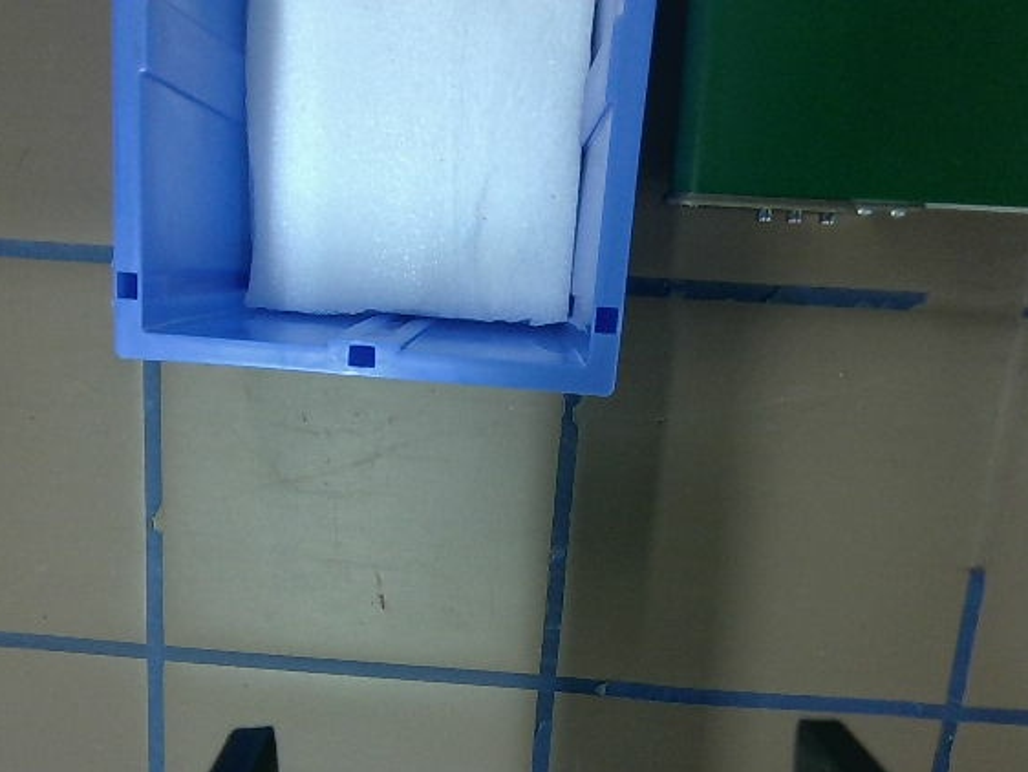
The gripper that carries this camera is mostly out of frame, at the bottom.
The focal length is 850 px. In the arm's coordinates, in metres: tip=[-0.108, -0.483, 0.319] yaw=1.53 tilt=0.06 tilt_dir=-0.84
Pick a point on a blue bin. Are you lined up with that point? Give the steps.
Blue bin: pixel (180, 138)
Where the gripper would land: (516, 452)
Gap right in the image ≈ -0.139 m
Gap up in the image ≈ 0.156 m
Image right, in the arm's axes = (cos(yaw), sin(yaw)) = (cos(1.53), sin(1.53)) = (0.041, 0.999)
Image up, in the arm's axes = (-sin(yaw), cos(yaw)) = (-0.999, 0.041)
Move = gap right * image right + gap up * image up = -0.139 * (0.041, 0.999) + 0.156 * (-0.999, 0.041) = (-0.162, -0.132) m
Goal = tip + move = (-0.108, -0.483) + (-0.162, -0.132) = (-0.270, -0.615) m
Length of the move = sqrt((-0.162)^2 + (-0.132)^2) = 0.209 m
Lined up (within 0.02 m)? 0.209 >= 0.02, so no
